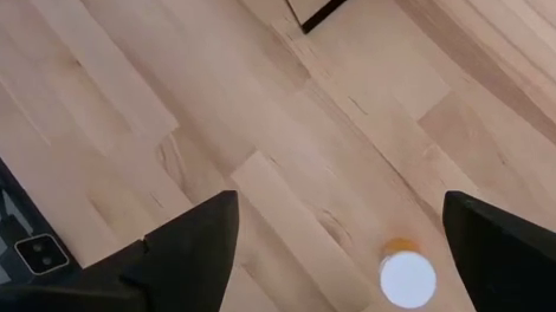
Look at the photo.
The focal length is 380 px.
Q1. Find the distance between pixel column 284, row 171 and the camera.
A1. approximately 39.9cm

Q2. What's the camera depth reading for pixel column 237, row 1?
A2. approximately 40.9cm

Q3. camera to pixel column 86, row 181 distance pls
A3. approximately 45.3cm

